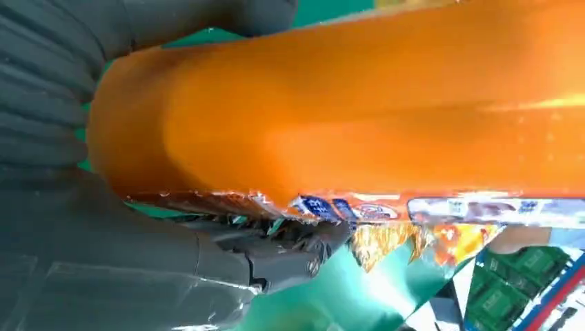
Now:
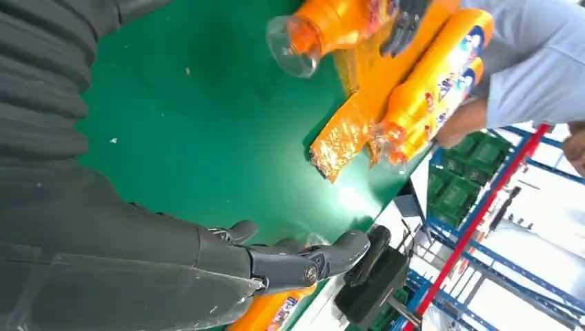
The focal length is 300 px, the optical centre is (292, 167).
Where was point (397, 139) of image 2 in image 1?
[449, 241]
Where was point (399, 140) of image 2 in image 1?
[452, 242]
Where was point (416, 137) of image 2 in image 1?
[470, 240]
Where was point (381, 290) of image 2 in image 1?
out of view
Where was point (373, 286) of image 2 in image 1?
out of view
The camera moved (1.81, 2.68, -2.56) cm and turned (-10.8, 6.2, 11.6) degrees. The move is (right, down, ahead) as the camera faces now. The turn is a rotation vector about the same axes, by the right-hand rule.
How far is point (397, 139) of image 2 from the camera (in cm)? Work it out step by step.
Same point in image 1: (449, 241)
Lens distortion: small
Without the rotation = (449, 241) rotated by (10.8, -6.2, -11.6) degrees = (413, 154)
Shift in x = 413 - 397 = 16 px
Pixels from centre = 413 - 292 = 121 px
Depth = (focal length × move right - pixels from centre × move ahead) / shift = (300 × 1.81 - 121 × (-2.56)) / 16 = (543 - (-309.76)) / 16 = 852.76 / 16 = 53.3 cm
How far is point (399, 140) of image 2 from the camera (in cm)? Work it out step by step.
Same point in image 1: (452, 242)
Lens distortion: small
Without the rotation = (452, 242) rotated by (10.8, -6.2, -11.6) degrees = (415, 154)
Shift in x = 415 - 399 = 16 px
Pixels from centre = 415 - 292 = 123 px
Depth = (focal length × move right - pixels from centre × move ahead) / shift = (300 × 1.81 - 123 × (-2.56)) / 16 = (543 - (-314.88)) / 16 = 857.88 / 16 = 53.6 cm
